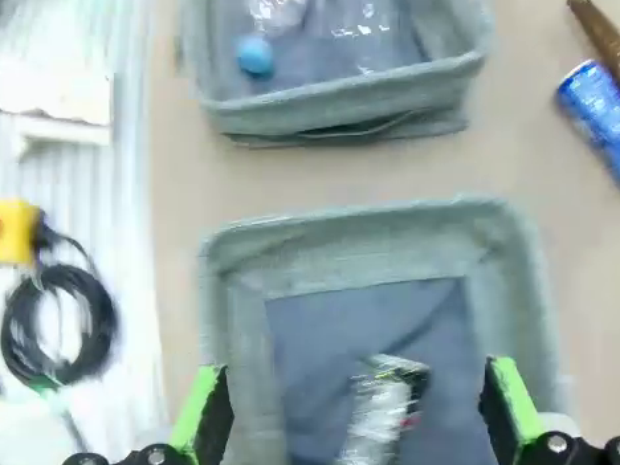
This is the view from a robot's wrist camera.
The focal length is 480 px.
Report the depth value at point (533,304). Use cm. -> 29.4 centimeters.
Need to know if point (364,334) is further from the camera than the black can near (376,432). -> Yes.
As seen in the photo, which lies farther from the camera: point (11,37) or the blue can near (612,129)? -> Point (11,37).
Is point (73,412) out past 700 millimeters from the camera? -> No.
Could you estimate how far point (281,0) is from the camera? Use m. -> 0.378 meters.
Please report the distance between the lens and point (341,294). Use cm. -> 36.2 centimeters.
